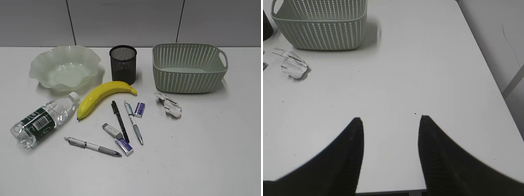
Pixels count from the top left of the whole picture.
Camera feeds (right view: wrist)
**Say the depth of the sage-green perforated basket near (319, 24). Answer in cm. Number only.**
42.2

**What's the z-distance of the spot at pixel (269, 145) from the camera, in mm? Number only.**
344

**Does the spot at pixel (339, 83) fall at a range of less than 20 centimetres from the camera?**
no

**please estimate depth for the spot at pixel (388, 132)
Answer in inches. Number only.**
14.3

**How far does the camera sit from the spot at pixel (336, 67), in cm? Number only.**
46.3

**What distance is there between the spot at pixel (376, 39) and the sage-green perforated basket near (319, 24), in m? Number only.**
0.154

